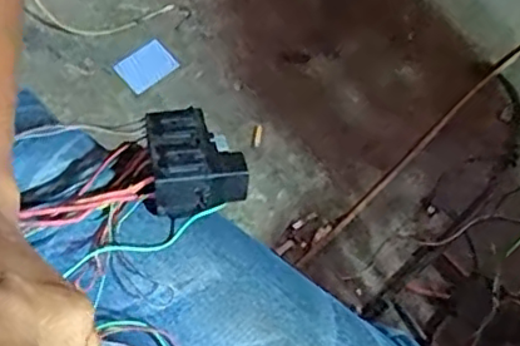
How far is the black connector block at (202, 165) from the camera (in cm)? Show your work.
Edge pixels: (190, 107), (205, 211)
Actual size ≈ 6.9 cm
Apparent size = √((205 - 190)² + (211 - 107)²) = 105 px
Focal length ≈ 700 px
Distance = focal length · actual size / apparent size = 700 · 6.9 / 105 = 46.0 cm
